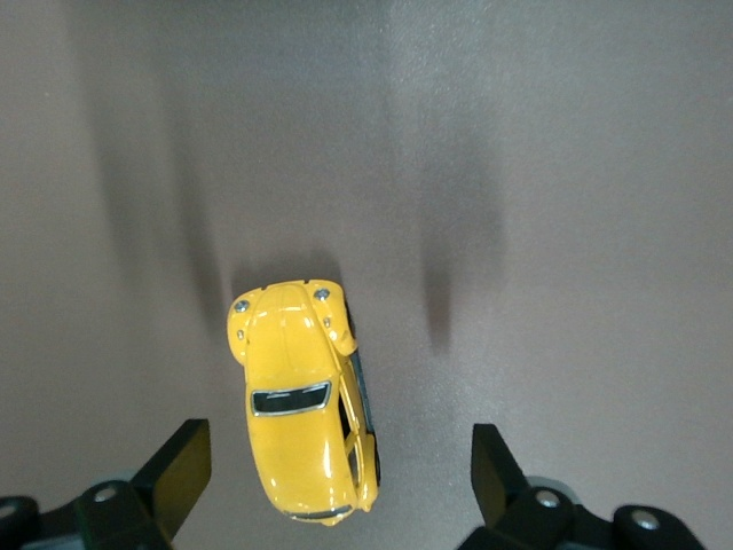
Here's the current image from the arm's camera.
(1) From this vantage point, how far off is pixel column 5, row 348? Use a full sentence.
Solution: From the lens, pixel column 5, row 348 is about 19.7 centimeters away.
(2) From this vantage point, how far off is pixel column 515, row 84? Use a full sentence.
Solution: From the lens, pixel column 515, row 84 is about 16.2 centimeters away.
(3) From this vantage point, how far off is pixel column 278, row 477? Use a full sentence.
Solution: From the lens, pixel column 278, row 477 is about 16.5 centimeters away.
